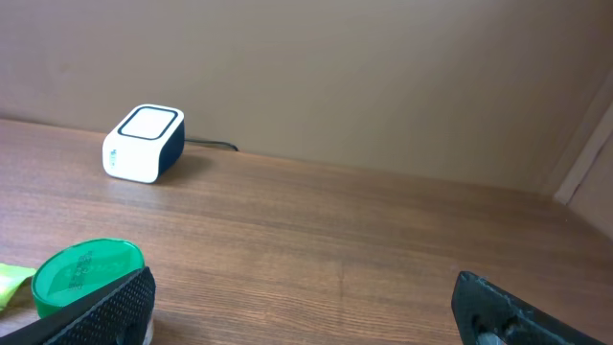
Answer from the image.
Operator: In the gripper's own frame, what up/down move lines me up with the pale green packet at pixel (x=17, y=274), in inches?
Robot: The TCP, moving up or down in the tool frame to center on the pale green packet at pixel (x=17, y=274), needs to go 4.9 inches down.
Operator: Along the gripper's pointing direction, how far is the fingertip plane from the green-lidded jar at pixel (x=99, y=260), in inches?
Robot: About 4.0 inches along the axis.
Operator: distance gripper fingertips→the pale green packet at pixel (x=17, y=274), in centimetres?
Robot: The pale green packet at pixel (x=17, y=274) is 31.4 centimetres away.
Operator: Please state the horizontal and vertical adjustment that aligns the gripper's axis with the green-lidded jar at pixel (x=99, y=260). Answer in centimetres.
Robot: The in-plane displacement from the gripper axis to the green-lidded jar at pixel (x=99, y=260) amounts to 14.8 centimetres left and 7.9 centimetres down.
